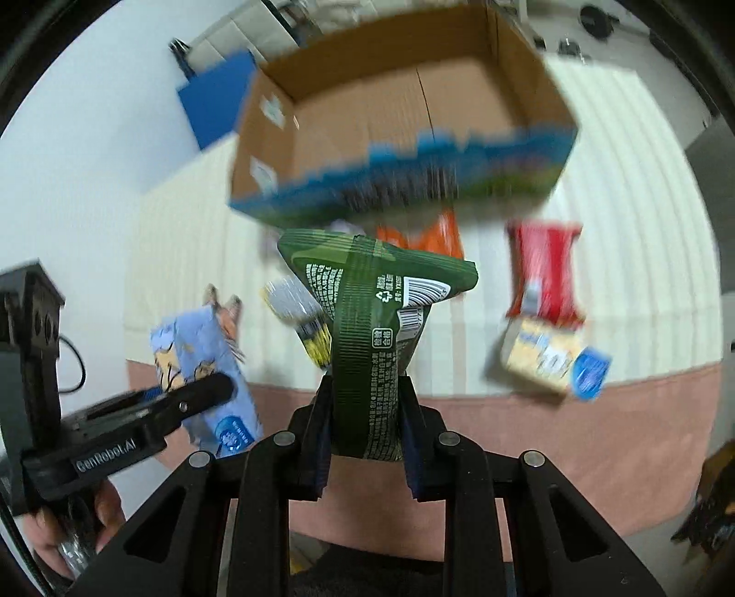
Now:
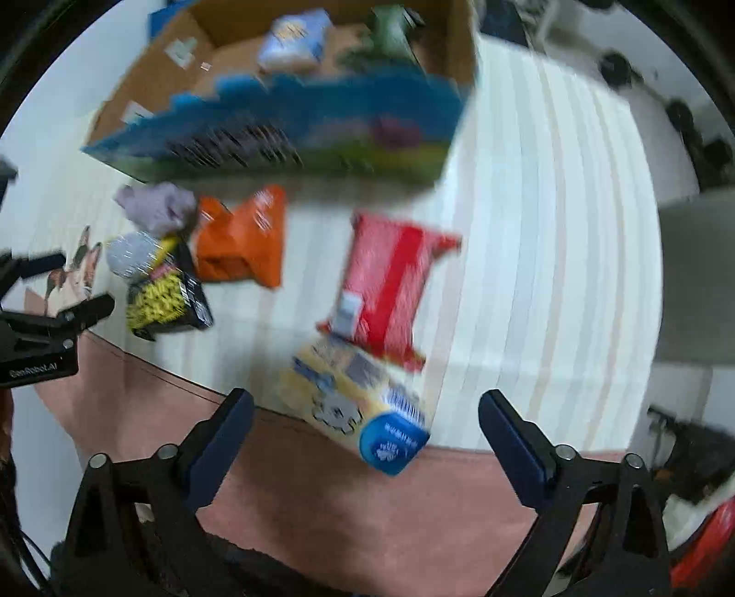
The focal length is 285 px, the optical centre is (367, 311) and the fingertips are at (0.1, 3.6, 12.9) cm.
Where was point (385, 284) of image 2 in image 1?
[551, 270]
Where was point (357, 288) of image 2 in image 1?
[534, 277]
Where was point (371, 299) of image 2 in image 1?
[547, 283]
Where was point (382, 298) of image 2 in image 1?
[553, 280]
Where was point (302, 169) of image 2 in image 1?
[455, 199]
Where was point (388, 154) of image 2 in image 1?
[523, 180]
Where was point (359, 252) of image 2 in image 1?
[527, 253]
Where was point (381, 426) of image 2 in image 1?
[583, 361]
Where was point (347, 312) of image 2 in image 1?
[532, 297]
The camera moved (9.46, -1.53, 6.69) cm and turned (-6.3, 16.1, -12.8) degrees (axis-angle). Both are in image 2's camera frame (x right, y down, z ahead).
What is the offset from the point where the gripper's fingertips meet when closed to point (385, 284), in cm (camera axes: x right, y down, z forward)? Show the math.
Match in image 1: (551, 270)
Lens distortion: too large to triangulate
Depth by eye ≈ 18.6 cm
Right of the camera = (x − centre x) × depth / focal length = (385 − 367) × 18.6 / 285 = 1.2 cm
Down from the camera = (y − centre y) × depth / focal length = (284 − 311) × 18.6 / 285 = -1.8 cm
Offset = (right, down, depth) − fingertips = (1.2, -1.8, 18.6) − (0.1, 3.6, 12.9) = (1.1, -5.4, 5.7) cm
Between the fingers? no
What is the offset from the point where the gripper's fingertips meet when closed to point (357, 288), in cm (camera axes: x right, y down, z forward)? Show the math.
Match in image 1: (534, 277)
Lens distortion: too large to triangulate
Depth by eye ≈ 18.8 cm
Right of the camera = (x − centre x) × depth / focal length = (357 − 367) × 18.8 / 285 = -0.7 cm
Down from the camera = (y − centre y) × depth / focal length = (288 − 311) × 18.8 / 285 = -1.5 cm
Offset = (right, down, depth) − fingertips = (-0.7, -1.5, 18.8) − (0.1, 3.6, 12.9) = (-0.8, -5.1, 5.9) cm
Between the fingers? no
